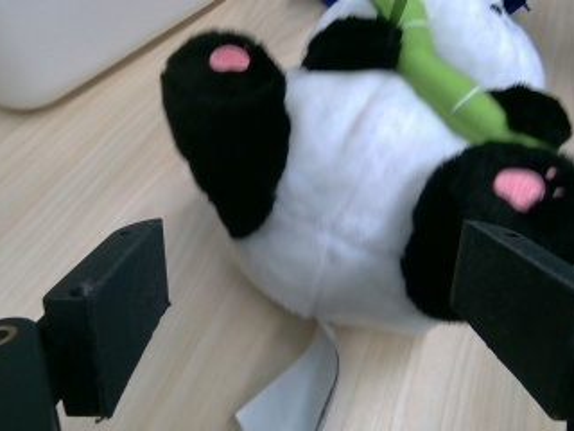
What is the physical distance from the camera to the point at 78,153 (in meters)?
0.25

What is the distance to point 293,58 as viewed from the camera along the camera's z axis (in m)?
0.32

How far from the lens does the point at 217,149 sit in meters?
0.14

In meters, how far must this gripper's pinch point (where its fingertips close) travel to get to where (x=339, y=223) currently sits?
0.04

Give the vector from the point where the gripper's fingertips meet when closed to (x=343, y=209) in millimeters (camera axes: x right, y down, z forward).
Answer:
(15, -10, 34)

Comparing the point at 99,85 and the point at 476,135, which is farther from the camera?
the point at 99,85

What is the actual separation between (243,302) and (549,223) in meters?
0.15

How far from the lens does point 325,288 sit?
6.27 inches

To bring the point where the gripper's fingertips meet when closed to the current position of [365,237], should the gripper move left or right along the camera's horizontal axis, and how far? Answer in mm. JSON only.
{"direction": "right", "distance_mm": 23}

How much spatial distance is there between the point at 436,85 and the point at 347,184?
5.7cm

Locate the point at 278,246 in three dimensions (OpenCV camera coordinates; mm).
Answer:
(-3, 13, 162)

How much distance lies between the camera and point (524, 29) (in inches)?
14.66

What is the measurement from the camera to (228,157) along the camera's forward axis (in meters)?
0.14

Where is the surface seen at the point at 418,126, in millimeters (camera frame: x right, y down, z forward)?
(50, -34, 149)

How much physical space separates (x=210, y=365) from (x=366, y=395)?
8.1cm

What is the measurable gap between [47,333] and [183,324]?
0.15 metres

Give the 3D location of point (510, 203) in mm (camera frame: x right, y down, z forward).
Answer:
(72, -4, 128)

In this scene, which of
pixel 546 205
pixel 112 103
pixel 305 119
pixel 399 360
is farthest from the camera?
pixel 112 103

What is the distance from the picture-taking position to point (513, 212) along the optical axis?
127 millimetres

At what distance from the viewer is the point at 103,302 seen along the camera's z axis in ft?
0.22

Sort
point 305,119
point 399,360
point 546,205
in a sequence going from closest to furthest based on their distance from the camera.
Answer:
point 546,205
point 305,119
point 399,360

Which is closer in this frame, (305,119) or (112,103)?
(305,119)

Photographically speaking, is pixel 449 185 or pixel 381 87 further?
pixel 381 87

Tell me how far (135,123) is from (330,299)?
192 mm

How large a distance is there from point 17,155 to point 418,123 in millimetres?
245

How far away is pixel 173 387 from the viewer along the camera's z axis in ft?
0.62

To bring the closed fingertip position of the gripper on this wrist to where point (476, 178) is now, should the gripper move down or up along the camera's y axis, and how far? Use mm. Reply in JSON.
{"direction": "up", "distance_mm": 20}
